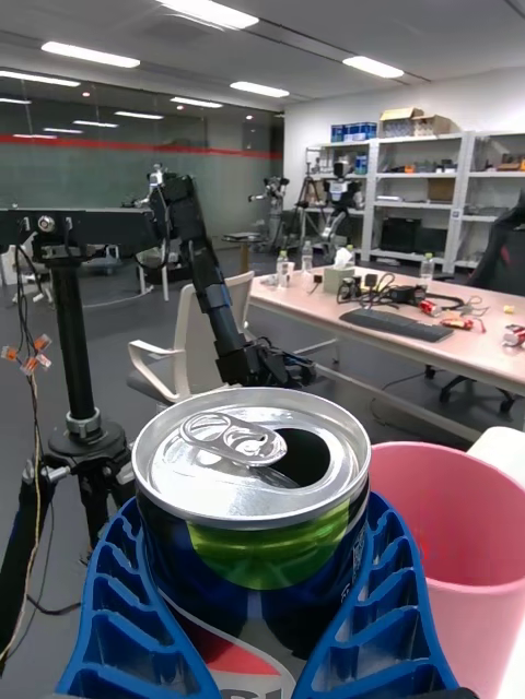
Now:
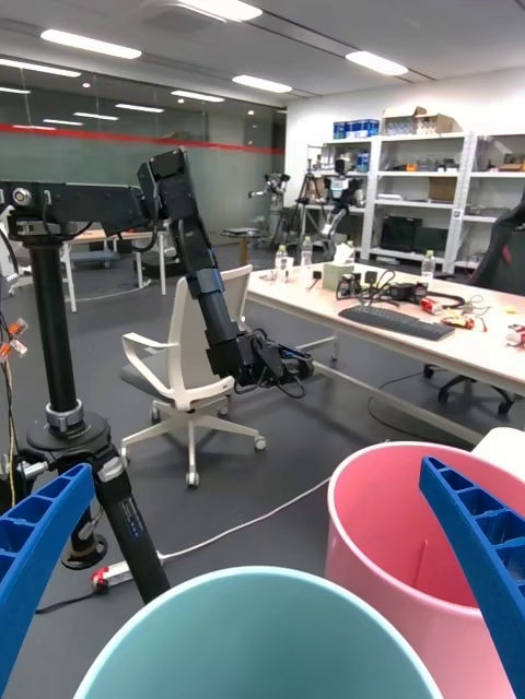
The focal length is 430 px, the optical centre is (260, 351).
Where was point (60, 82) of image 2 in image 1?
[61, 92]
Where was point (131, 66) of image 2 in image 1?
[130, 74]
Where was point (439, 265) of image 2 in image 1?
[439, 266]
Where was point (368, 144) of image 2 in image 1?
[366, 147]
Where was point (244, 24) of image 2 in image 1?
[241, 32]
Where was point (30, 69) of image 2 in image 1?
[31, 80]
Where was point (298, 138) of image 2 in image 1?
[296, 141]
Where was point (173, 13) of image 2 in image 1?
[171, 23]
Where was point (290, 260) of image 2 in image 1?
[291, 265]
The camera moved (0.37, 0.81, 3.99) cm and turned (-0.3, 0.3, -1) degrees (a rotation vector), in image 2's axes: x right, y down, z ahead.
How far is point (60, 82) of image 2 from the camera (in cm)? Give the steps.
In image 1: (61, 92)
Lens distortion: small
Without the rotation = (61, 92) rotated by (0.3, -0.3, 1) degrees = (62, 85)
Shift in y = 85 - 82 = 3 px, too small to triangulate
Depth ~ 584.3 cm
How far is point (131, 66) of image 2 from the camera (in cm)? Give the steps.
In image 1: (130, 74)
Lens distortion: small
Without the rotation = (130, 74) rotated by (0.3, -0.3, 1) degrees = (132, 68)
Shift in y = 68 - 66 = 2 px, too small to triangulate
Depth ~ 601.4 cm
